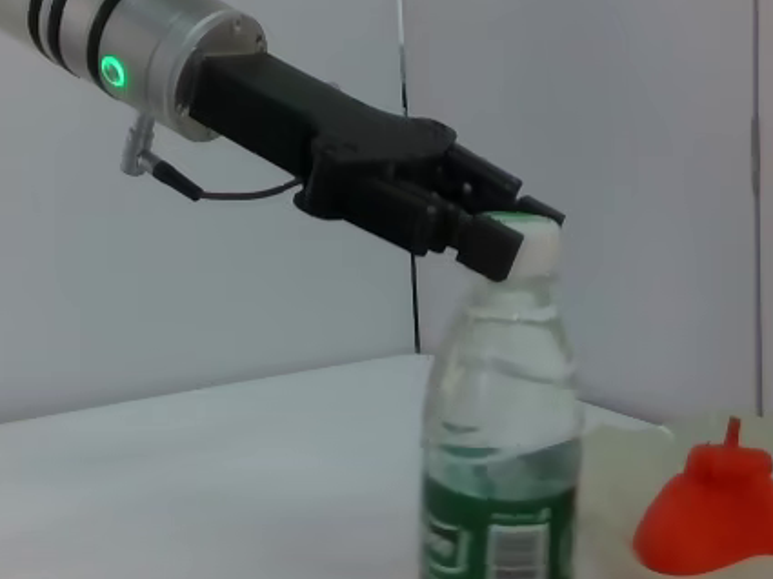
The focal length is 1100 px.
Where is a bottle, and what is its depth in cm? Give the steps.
Pixel: (502, 417)
Endpoints: (423, 446), (578, 451)
Size in pixels = √((578 - 423)² + (451 - 446)²) = 155 px
True size ≈ 5.5 cm
Distance from the camera = focal length × true size / size in pixels = 1100 × 5.5 / 155 = 39.0 cm
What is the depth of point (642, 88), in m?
0.755
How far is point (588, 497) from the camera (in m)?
0.537
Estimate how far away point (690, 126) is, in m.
0.723
